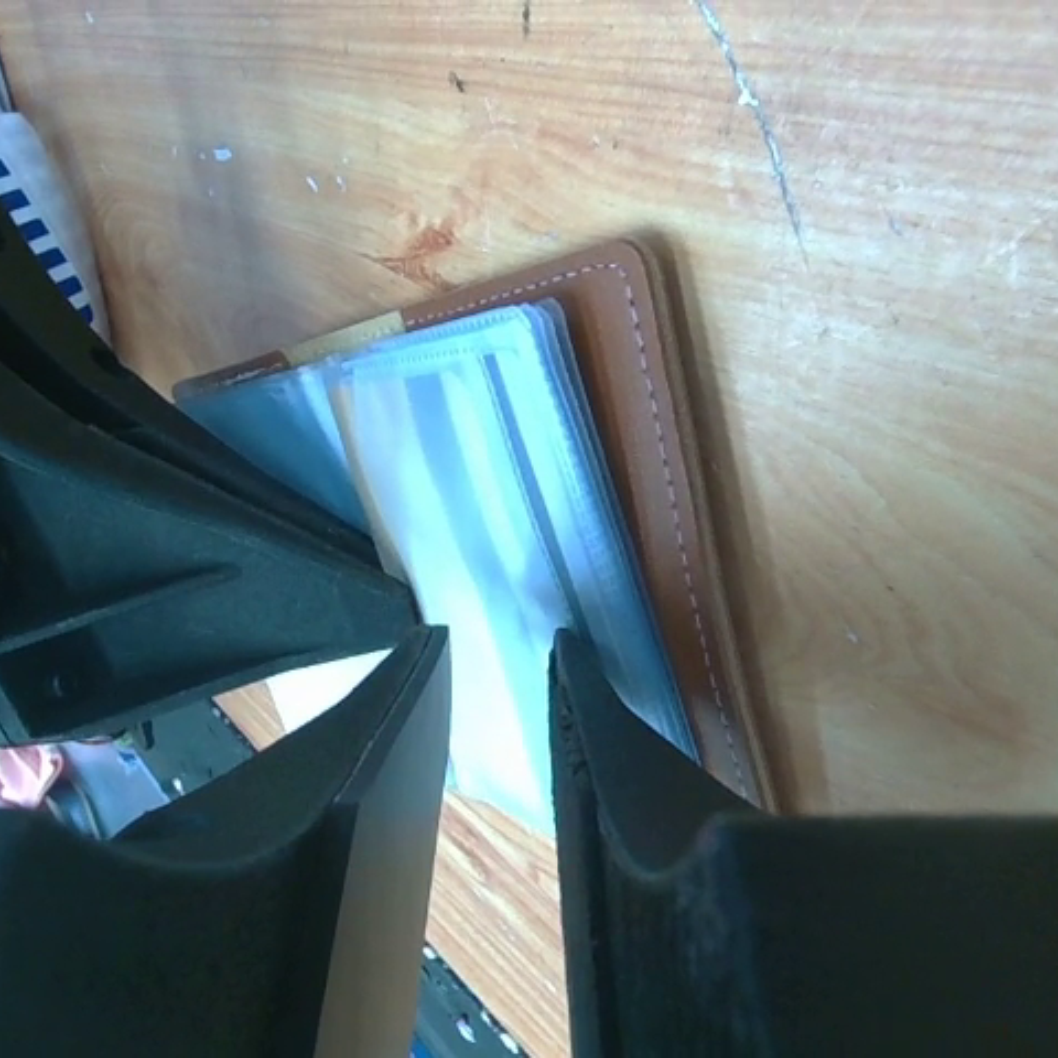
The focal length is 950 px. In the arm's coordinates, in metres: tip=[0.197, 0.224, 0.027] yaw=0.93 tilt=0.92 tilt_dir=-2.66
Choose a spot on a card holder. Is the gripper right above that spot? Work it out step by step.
Card holder: at (488, 488)
Spot straight below the gripper: (583, 603)
Error right in the image ≈ -0.010 m
Error up in the image ≈ 0.021 m
Image right, in the arm's axes = (cos(yaw), sin(yaw)) = (cos(0.93), sin(0.93)) = (0.598, 0.802)
Image up, in the arm's axes = (-sin(yaw), cos(yaw)) = (-0.802, 0.598)
Move = error right × image right + error up × image up = -0.010 × (0.598, 0.802) + 0.021 × (-0.802, 0.598) = (-0.023, 0.005) m
New position = tip + move = (0.197, 0.224) + (-0.023, 0.005) = (0.174, 0.229) m
Length of the move = √((-0.023)² + 0.005²) = 0.024 m
Lined up (within 0.02 m)? 0.024 ≥ 0.02, so no
